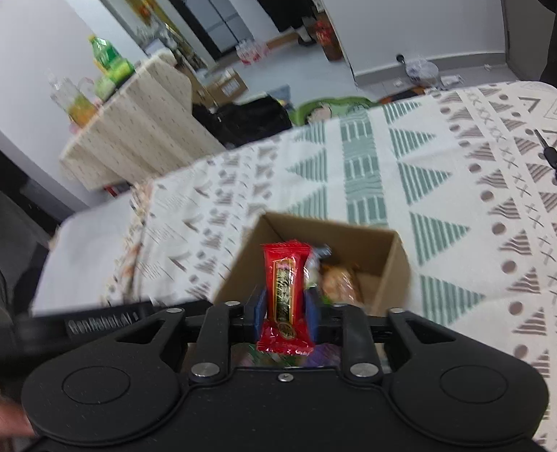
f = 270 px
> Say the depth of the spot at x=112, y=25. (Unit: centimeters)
110.6
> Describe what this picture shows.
A black gripper holds a shiny red packet over an open cardboard box of assorted items on a surface covered with a patterned cloth.
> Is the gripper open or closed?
Closed on an object
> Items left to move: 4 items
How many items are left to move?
There are 4 items left to move.
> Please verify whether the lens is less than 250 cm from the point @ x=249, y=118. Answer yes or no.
yes
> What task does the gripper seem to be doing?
It seems to be moving a packet into or out of a box.
